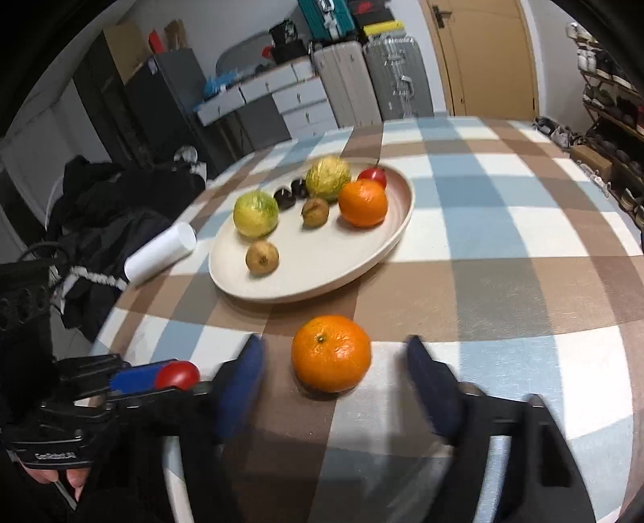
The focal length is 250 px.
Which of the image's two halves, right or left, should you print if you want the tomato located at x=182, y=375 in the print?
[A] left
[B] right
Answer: [A]
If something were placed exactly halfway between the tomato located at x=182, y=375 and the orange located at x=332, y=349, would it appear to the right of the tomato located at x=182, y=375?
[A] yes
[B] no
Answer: [A]
